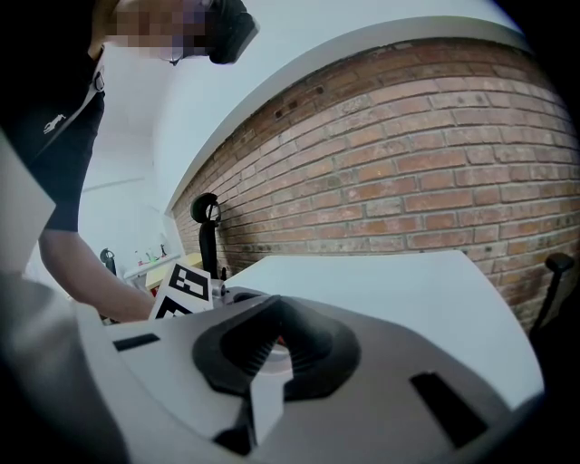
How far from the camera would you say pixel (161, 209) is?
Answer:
159.8 centimetres.
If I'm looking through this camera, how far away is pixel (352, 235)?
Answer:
44.4 centimetres.
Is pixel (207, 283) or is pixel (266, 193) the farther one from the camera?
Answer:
Pixel (266, 193).
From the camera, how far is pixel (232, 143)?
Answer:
64.7 centimetres.
